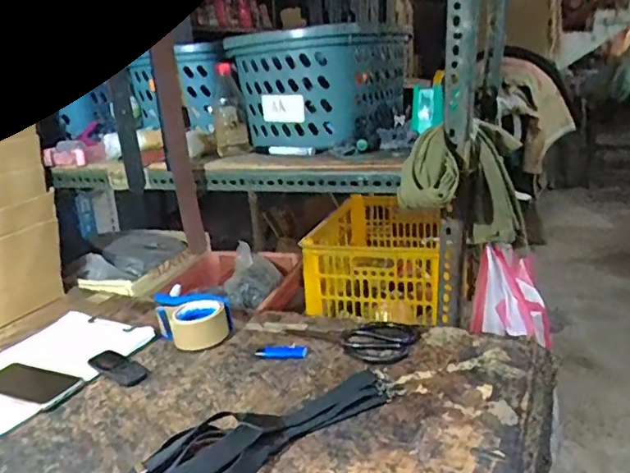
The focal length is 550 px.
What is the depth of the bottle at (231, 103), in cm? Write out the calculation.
Opposite edges: (221, 61), (235, 155)
Actual size parallel to the image plane ≈ 17.9 cm
Apparent size = √((235 − 221)² + (155 − 61)²) = 95 px
Depth = focal length × actual size / apparent size = 550 × 17.9 / 95 = 103.6 cm
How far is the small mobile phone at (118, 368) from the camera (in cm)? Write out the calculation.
Opposite edges: (96, 355), (141, 381)
Actual size parallel to the image plane ≈ 8.3 cm
Apparent size = √((141 − 96)² + (381 − 355)²) = 52 px
Depth = focal length × actual size / apparent size = 550 × 8.3 / 52 = 87.8 cm
